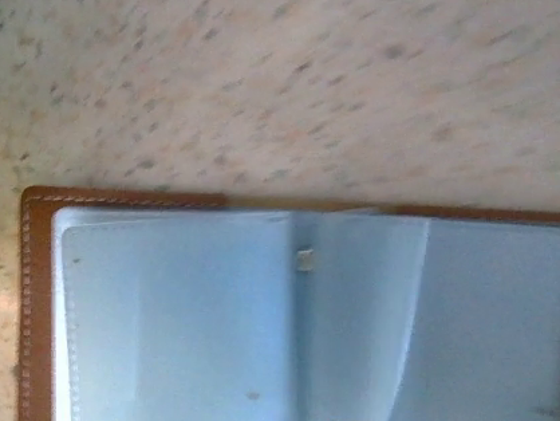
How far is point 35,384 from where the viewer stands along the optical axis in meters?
0.144

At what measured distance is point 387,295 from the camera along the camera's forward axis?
14.1cm

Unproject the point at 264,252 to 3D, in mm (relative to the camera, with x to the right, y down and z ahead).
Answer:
(-4, 11, 141)

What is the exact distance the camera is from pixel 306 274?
0.141m

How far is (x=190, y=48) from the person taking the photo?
0.141m

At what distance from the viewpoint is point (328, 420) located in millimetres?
142

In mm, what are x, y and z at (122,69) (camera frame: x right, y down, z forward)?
(-43, -38, 142)

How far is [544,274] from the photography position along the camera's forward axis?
0.141m

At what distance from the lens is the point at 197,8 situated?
141 millimetres

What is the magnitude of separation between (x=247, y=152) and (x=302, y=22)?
0.036 meters

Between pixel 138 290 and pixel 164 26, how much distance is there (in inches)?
2.82

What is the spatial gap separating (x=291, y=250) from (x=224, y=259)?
1.8 cm

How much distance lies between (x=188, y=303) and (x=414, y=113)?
7.8cm

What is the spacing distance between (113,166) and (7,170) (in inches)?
1.23

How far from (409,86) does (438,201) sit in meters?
0.030

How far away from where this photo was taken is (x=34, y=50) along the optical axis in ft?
0.466

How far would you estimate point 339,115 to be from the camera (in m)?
0.141

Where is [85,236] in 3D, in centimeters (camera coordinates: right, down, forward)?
(-5.5, 0.7, 14.3)
